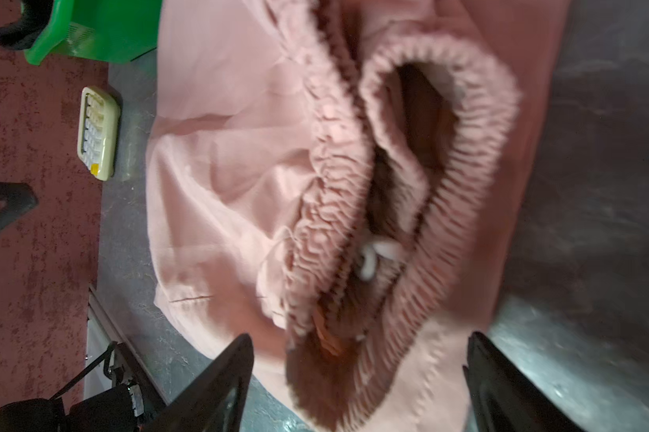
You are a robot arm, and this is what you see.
- find the forward offset of the green basket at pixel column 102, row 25 from the fingertips along the tool axis
Reply in plain English.
- Measured along the approach axis, the fingertips are short of the green basket by 24.3 cm.
- In this image, how far are the gripper's fingertips from the cloth at pixel column 333, row 135? Reply in plain English.
- The straight-line distance between the gripper tips and the cloth at pixel column 333, row 135 is 7.1 cm.
- Could you tell me the side and height adjustment to line the gripper up with the green basket? Reply in plain English.
- The horizontal and vertical correction to target the green basket is 24.3 cm to the left and 11.3 cm up.
